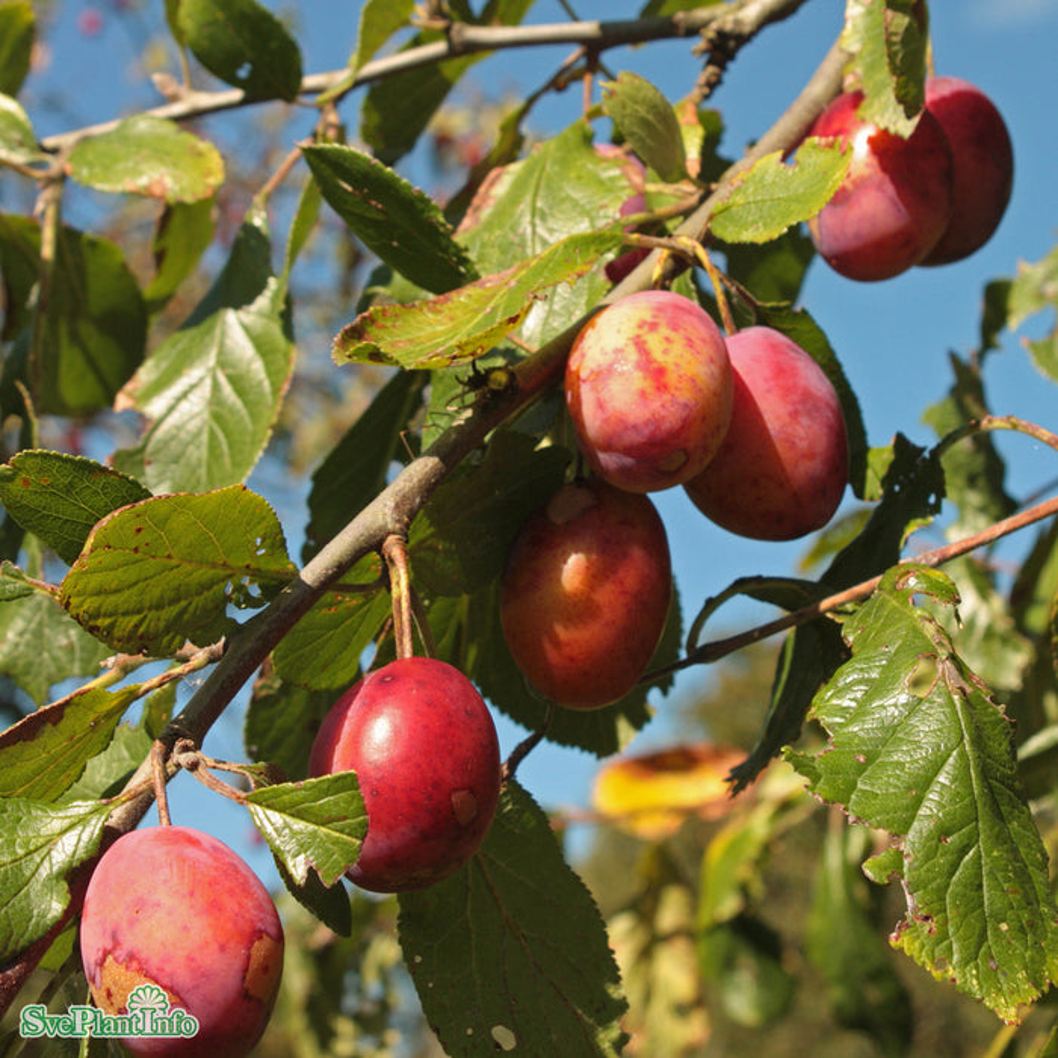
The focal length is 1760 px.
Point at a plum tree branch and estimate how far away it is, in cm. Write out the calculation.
Position in the image: (443, 457)
Edge pixels: (111, 825), (842, 52)
Size in pixels = sqrt((842 - 111)**2 + (825 - 52)**2) = 1064 px
Physical size ~ 19.6 cm
Distance from the camera = focal length * physical size / size in pixels = 1760 * 19.6 / 1064 = 32.4 cm
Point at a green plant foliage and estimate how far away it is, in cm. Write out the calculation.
Position in the image: (467, 310)
Edge pixels: (337, 361), (618, 244)
Size in pixels = sqrt((618 - 337)**2 + (361 - 244)**2) = 304 px
Physical size ~ 5.7 cm
Distance from the camera = focal length * physical size / size in pixels = 1760 * 5.7 / 304 = 33.0 cm
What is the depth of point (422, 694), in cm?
30.7
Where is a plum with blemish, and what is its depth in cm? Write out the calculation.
Position in the image: (414, 770)
Edge pixels: (405, 658), (423, 887)
Size in pixels = sqrt((423 - 405)**2 + (887 - 658)**2) = 230 px
Physical size ~ 4.0 cm
Distance from the camera = focal length * physical size / size in pixels = 1760 * 4.0 / 230 = 30.6 cm
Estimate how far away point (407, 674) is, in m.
0.311
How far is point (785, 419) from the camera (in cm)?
35.2
